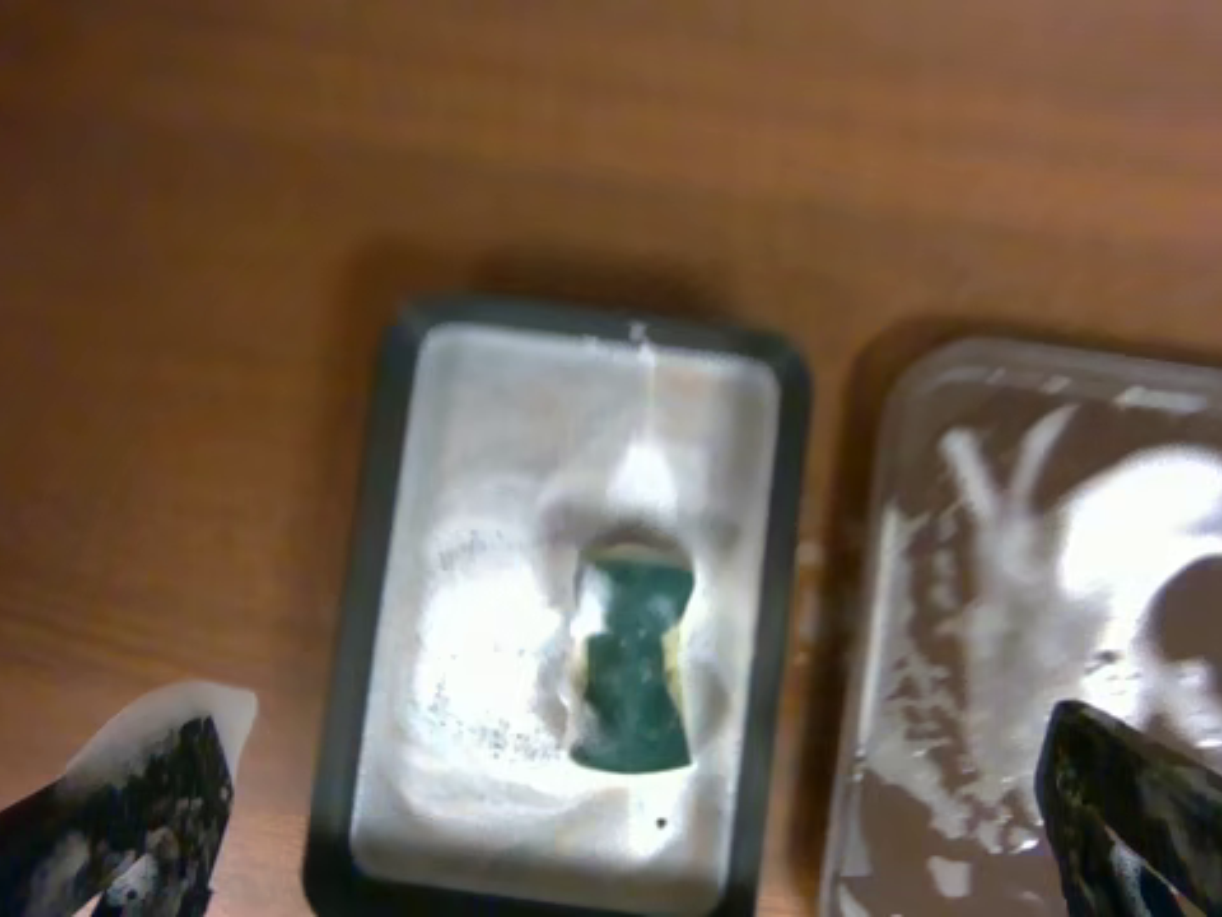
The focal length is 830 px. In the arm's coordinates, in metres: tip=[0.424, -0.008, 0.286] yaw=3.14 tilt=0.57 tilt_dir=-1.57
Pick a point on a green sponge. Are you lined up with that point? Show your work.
Green sponge: at (637, 668)
Going straight down, the gripper lands at: (636, 610)
Offset right in the picture ≈ 0.001 m
Offset up in the picture ≈ -0.025 m
Picture right, in the arm's axes = (cos(yaw), sin(yaw)) = (cos(3.14), sin(3.14)) = (-1.000, 0.002)
Picture up, in the arm's axes = (-sin(yaw), cos(yaw)) = (-0.002, -1.000)
Move = offset right · picture right + offset up · picture up = 0.001 · (-1.000, 0.002) + (-0.025) · (-0.002, -1.000) = (-0.001, 0.025) m
Target = tip + move = (0.424, -0.008) + (-0.001, 0.025) = (0.423, 0.017) m
Distance to move = √((-0.001)² + 0.025²) = 0.025 m
Lined up (within 0.02 m)? 0.025 ≥ 0.02, so no
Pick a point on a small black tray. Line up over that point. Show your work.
Small black tray: at (370, 640)
Going straight down, the gripper lands at: (636, 610)
Offset right in the picture ≈ -0.120 m
Offset up in the picture ≈ -0.017 m
Picture right, in the arm's axes = (cos(yaw), sin(yaw)) = (cos(3.14), sin(3.14)) = (-1.000, 0.002)
Picture up, in the arm's axes = (-sin(yaw), cos(yaw)) = (-0.002, -1.000)
Move = offset right · picture right + offset up · picture up = -0.120 · (-1.000, 0.002) + (-0.017) · (-0.002, -1.000) = (0.120, 0.017) m
Target = tip + move = (0.424, -0.008) + (0.120, 0.017) = (0.544, 0.009) m
Distance to move = √(0.120² + 0.017²) = 0.121 m
Lined up before the move (within 0.02 m)? 0.121 ≥ 0.02, so no
